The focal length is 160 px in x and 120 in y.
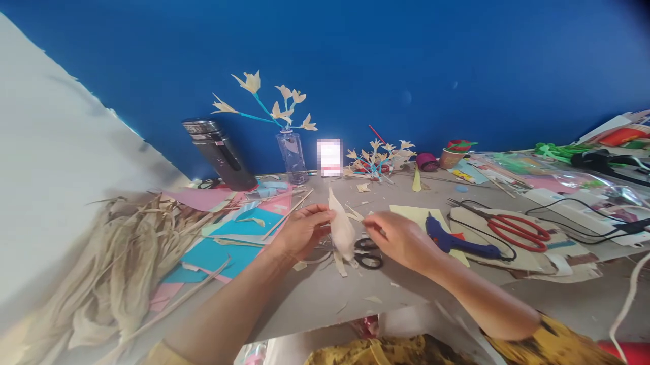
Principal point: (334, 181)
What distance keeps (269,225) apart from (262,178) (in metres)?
0.258

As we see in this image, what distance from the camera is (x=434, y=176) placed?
561mm

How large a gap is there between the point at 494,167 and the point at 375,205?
527 mm

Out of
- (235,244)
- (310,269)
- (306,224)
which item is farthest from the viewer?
(235,244)

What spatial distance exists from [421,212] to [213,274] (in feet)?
1.537

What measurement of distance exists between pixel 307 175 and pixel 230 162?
223 millimetres

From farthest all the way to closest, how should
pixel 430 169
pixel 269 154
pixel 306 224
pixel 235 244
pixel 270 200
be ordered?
1. pixel 430 169
2. pixel 269 154
3. pixel 270 200
4. pixel 235 244
5. pixel 306 224

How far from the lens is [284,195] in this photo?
1.552ft

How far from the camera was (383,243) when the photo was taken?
24.9 cm

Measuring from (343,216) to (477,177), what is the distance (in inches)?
22.14

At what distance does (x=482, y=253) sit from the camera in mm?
301

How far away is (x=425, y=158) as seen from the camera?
58.0 centimetres

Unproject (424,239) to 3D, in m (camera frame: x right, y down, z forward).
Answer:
(0.129, 0.110, 0.229)

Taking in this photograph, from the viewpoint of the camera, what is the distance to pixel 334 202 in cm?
28.4

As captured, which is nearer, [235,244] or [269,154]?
[235,244]

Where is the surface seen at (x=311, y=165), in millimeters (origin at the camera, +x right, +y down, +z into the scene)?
(-72, -65, 500)

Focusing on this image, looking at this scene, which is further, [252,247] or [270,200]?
[270,200]

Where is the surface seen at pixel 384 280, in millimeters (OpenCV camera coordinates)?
(88, 230, 280)

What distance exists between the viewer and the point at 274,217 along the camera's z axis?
40.1cm

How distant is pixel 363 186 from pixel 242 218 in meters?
0.345

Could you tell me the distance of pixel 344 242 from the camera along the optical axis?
27.2 centimetres

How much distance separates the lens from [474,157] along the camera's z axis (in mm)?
661
